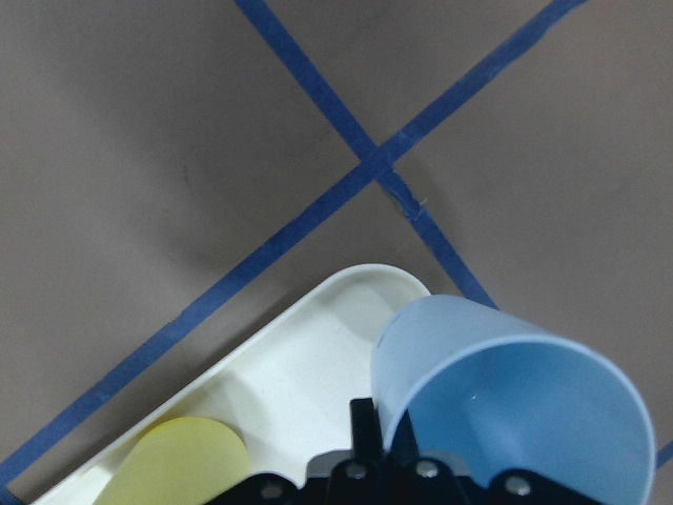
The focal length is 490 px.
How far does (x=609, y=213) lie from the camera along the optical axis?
268 millimetres

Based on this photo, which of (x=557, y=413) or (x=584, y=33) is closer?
(x=557, y=413)

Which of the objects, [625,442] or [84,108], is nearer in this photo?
[625,442]

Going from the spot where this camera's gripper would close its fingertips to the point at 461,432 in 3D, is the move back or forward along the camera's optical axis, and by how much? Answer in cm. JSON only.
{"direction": "forward", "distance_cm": 4.2}

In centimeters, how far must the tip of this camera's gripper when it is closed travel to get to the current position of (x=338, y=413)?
11.0

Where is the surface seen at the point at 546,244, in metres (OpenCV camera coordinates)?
(0.113, -0.005, 0.267)

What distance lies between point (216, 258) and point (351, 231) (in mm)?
70

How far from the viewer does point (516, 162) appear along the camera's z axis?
0.256m

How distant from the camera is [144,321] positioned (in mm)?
245

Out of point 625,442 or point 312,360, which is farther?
point 312,360

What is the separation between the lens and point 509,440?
0.622ft

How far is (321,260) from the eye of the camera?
9.90 inches

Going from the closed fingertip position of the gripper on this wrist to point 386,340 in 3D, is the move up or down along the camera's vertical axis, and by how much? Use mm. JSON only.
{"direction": "up", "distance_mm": 20}

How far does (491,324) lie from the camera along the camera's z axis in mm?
175

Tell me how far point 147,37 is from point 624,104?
0.242 metres

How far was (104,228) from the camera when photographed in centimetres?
23.4

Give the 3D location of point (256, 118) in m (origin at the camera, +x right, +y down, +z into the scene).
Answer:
(-0.040, -0.065, 0.235)

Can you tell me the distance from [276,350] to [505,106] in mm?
173

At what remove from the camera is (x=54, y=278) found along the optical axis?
0.235 m

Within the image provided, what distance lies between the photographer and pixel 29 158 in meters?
0.225

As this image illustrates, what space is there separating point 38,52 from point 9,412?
0.573ft

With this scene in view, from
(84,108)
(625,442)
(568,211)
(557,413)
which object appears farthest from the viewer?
(568,211)

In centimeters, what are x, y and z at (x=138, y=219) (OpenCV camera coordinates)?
(-9.7, -1.7, 23.6)

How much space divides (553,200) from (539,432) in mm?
133

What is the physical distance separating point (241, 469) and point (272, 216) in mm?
120

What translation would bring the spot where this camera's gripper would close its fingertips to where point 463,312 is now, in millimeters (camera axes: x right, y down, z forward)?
(37, -34, 35)

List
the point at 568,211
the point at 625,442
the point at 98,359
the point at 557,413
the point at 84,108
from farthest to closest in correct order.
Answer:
the point at 568,211 > the point at 98,359 > the point at 84,108 > the point at 557,413 > the point at 625,442
